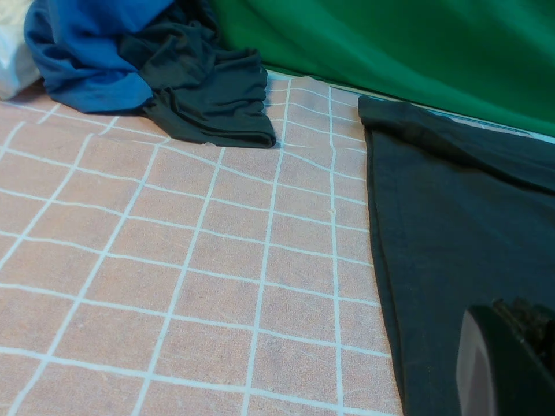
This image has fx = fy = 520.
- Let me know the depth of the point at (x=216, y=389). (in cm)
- 26.7 centimetres.
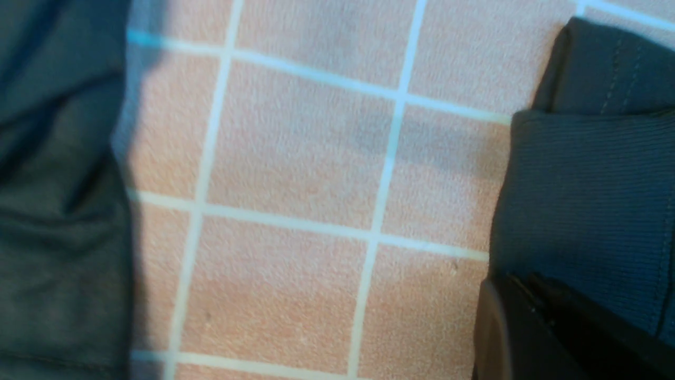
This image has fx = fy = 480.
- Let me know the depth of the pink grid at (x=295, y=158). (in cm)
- 13.0 centimetres.
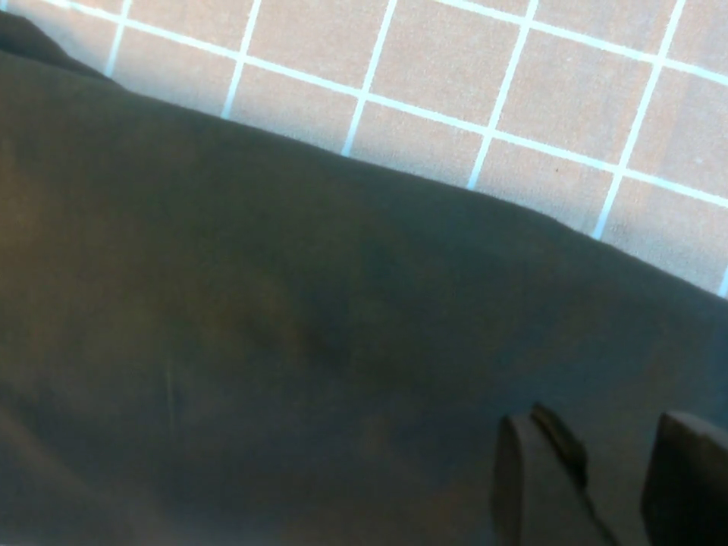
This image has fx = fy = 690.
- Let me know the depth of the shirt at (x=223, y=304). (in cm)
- 22.6 centimetres.
